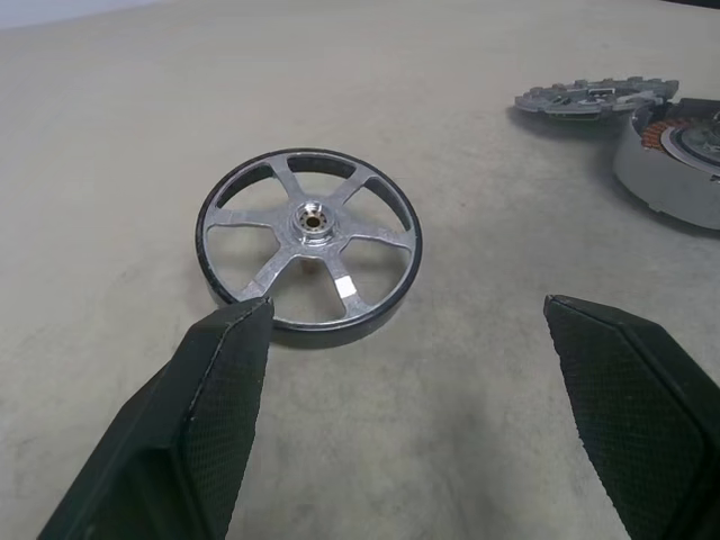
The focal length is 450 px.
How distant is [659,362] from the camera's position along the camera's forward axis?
6.6 centimetres

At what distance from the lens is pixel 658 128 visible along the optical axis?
214 mm

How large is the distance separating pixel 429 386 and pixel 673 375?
0.08m

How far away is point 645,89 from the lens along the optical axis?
269 millimetres

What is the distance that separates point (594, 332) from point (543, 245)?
113 millimetres

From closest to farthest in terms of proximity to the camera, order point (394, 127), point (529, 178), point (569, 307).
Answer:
point (569, 307) < point (529, 178) < point (394, 127)

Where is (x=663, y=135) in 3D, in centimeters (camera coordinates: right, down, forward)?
(14.1, -6.6, 20.5)

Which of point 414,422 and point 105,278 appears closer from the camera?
point 414,422

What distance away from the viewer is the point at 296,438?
128 mm

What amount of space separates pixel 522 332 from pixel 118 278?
0.504 ft

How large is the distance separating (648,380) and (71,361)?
15.9 centimetres

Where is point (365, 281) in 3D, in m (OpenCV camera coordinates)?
(0.001, 0.002, 0.171)

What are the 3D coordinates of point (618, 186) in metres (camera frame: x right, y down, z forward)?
(0.128, -0.045, 0.219)

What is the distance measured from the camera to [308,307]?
0.532ft

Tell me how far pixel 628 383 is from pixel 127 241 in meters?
0.19

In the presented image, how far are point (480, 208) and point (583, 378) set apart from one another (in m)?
0.13

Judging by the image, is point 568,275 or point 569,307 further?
point 568,275

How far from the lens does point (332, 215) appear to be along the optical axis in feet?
0.50

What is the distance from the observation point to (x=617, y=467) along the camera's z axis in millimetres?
74

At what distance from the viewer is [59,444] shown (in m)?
0.12

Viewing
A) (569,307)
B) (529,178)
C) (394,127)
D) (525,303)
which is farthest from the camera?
(394,127)

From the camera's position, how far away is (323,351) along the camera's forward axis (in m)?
0.15

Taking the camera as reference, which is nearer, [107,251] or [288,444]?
[288,444]
